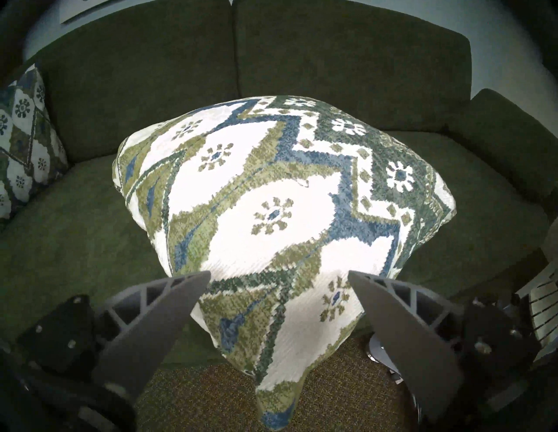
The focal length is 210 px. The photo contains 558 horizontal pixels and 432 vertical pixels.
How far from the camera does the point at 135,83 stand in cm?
50.5

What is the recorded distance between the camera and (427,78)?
0.66m

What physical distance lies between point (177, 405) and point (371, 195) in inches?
33.81

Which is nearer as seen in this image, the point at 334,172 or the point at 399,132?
the point at 334,172

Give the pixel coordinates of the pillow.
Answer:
(271, 210)

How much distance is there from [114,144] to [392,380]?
1.22 meters

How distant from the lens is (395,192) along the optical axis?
214mm

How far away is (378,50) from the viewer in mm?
599

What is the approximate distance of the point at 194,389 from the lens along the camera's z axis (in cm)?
61.8

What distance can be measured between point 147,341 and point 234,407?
30.98 inches

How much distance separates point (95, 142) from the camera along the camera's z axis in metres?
0.56

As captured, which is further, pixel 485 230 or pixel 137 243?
pixel 485 230

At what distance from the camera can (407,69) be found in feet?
2.09

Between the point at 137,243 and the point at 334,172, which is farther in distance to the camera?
the point at 137,243

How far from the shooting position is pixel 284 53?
0.57 metres

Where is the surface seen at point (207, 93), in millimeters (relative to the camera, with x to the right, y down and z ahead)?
(-203, -357, 570)

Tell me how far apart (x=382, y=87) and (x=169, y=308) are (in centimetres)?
84.8

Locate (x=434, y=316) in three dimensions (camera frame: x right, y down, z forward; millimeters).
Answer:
(56, 35, 67)
